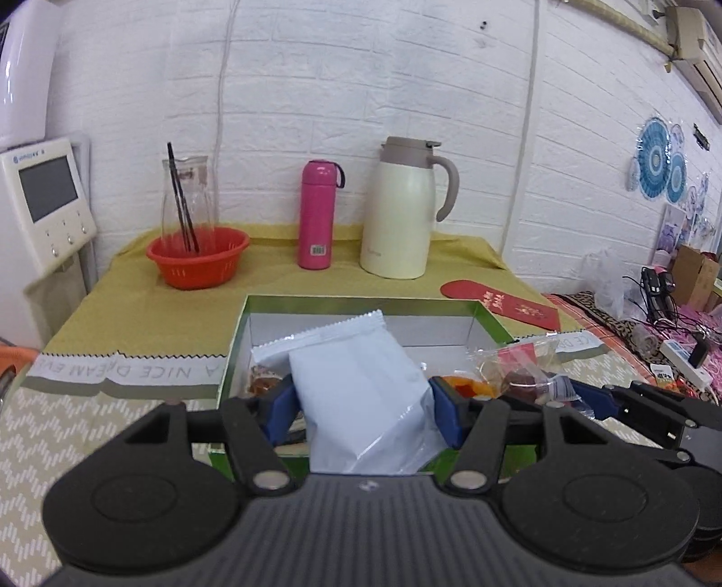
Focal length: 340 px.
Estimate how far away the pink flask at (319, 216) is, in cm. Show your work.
Physical span ≈ 20.3 cm
Endpoints: (316, 270), (324, 159)
Span in the image = √((324 − 316)² + (270 − 159)²) = 111 px
Distance from the camera = focal length × physical span ÷ span in the image = 340 × 20.3 ÷ 111 = 62.2 cm
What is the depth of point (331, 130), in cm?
58.3
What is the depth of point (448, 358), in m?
0.405
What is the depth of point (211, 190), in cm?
57.0
